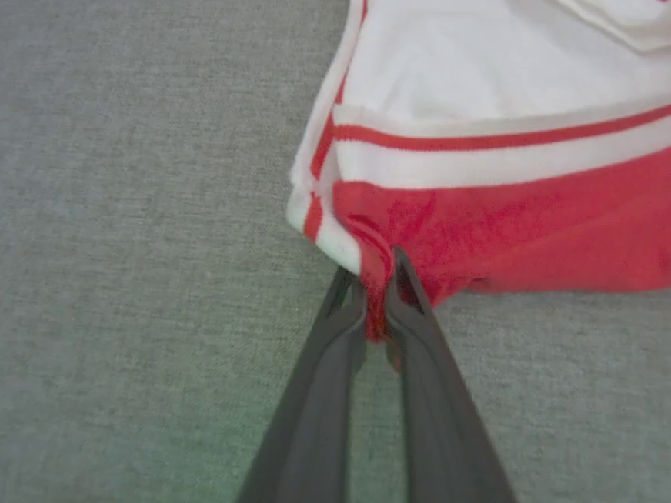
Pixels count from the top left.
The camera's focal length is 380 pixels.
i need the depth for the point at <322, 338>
7.5 cm.

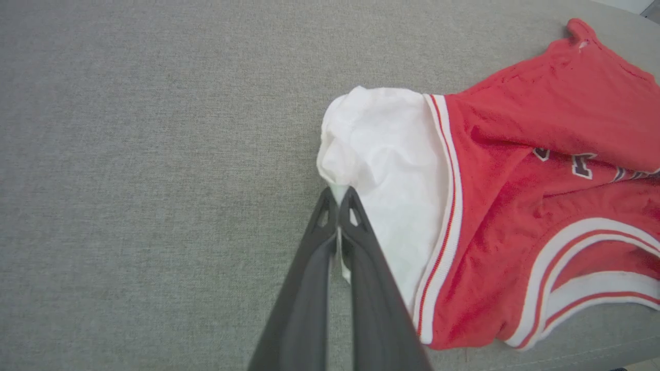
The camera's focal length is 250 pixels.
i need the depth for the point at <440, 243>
15.1 cm.

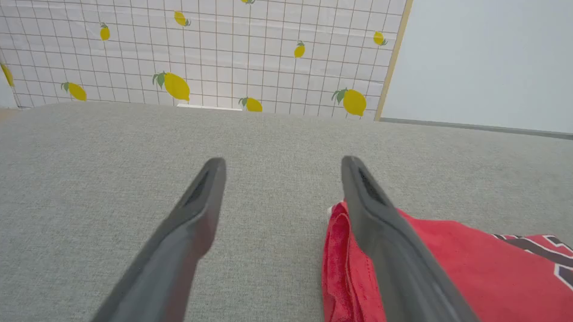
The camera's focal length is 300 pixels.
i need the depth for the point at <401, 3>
82.7 cm.

